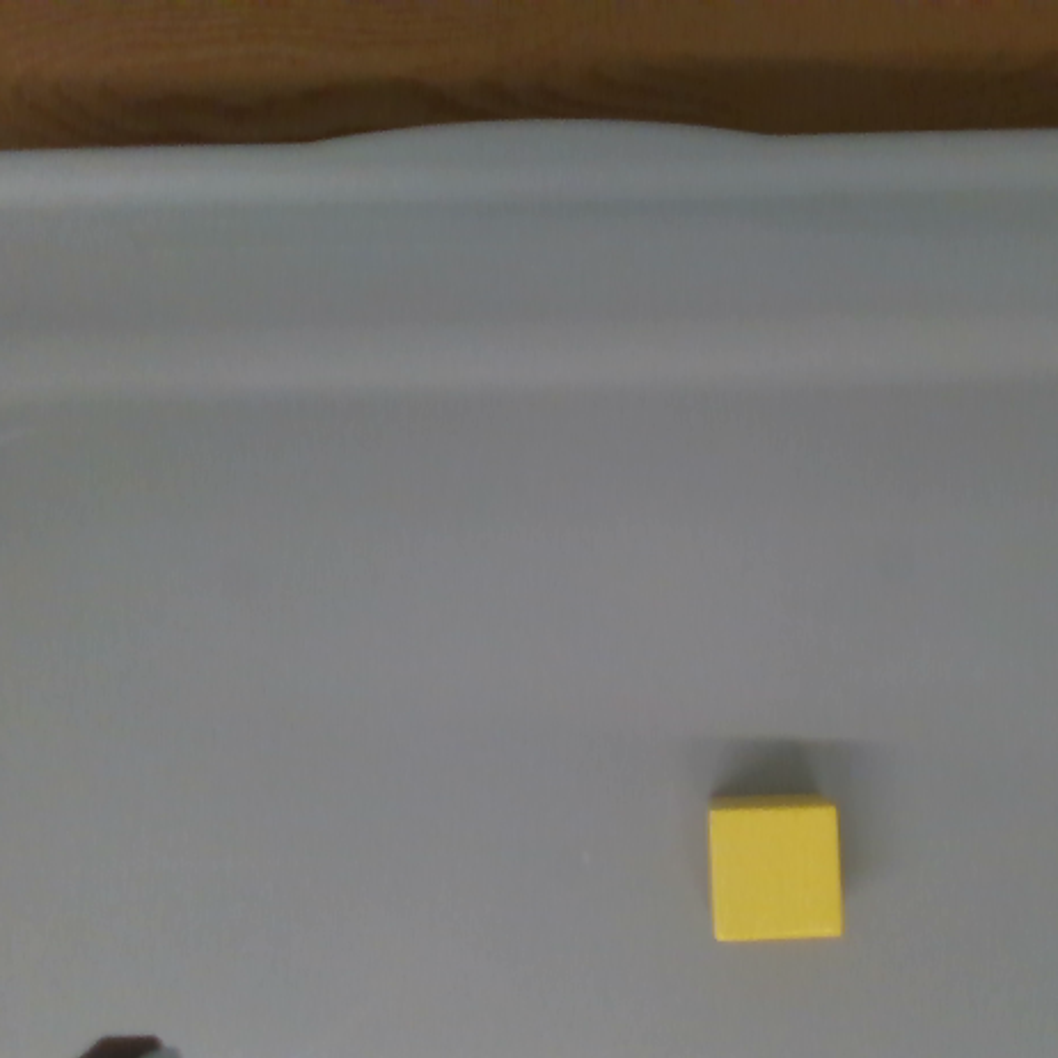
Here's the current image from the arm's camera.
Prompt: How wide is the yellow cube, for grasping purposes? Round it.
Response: 4 centimeters

